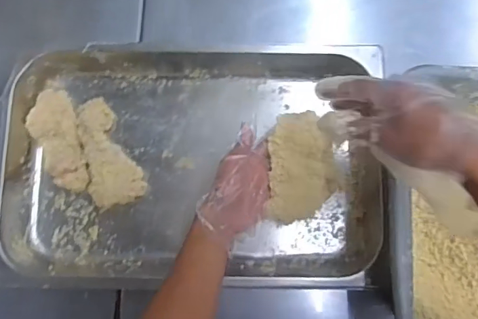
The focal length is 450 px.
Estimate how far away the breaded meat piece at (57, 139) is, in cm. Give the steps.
Opposite edges: (47, 88), (69, 190)
Actual span ≈ 14.8 cm
Span in the image = sqrt((69 - 47)^2 + (190 - 88)^2) = 104 px
Distance from the camera = focal length * actual span / span in the image = 450 * 14.8 / 104 = 64.0 cm
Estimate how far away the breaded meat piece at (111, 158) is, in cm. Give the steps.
Opposite edges: (81, 105), (129, 202)
Actual span ≈ 15.6 cm
Span in the image = sqrt((129 - 81)^2 + (202 - 105)^2) = 108 px
Distance from the camera = focal length * actual span / span in the image = 450 * 15.6 / 108 = 65.0 cm
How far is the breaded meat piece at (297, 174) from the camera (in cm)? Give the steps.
Opposite edges: (304, 111), (301, 220)
Actual span ≈ 14.5 cm
Span in the image = sqrt((304 - 301)^2 + (220 - 111)^2) = 109 px
Distance from the camera = focal length * actual span / span in the image = 450 * 14.5 / 109 = 59.9 cm
